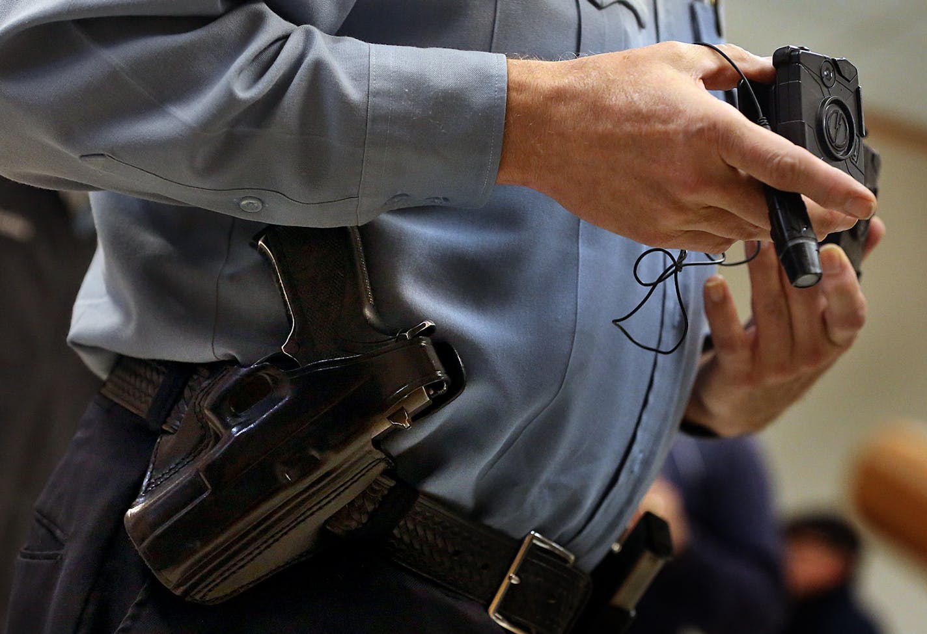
Let me know the depth of the black cord at 684,255. Answer in centimeters. Format: JSON

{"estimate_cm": 56.3}

Distance from the black cord at 684,255 to the duty belt at 318,452? Answer in centimeters. Format: JSON

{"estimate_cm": 20.7}

Is the point at 235,287 more than 90 cm from where the picture was taken? Format: JSON

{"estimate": false}

I want to know how far the point at 321,243 is from the point at 235,287. Answer in centimeters. Format: JSON

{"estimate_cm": 5.4}

How far is the point at 520,409 located from the point at 415,2? Answer in centimeters. Format: JSON

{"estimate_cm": 21.4}

How far does the camera sit from the duty belt at 318,452? Answer in centimeters. Format: JSON

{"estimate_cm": 55.2}

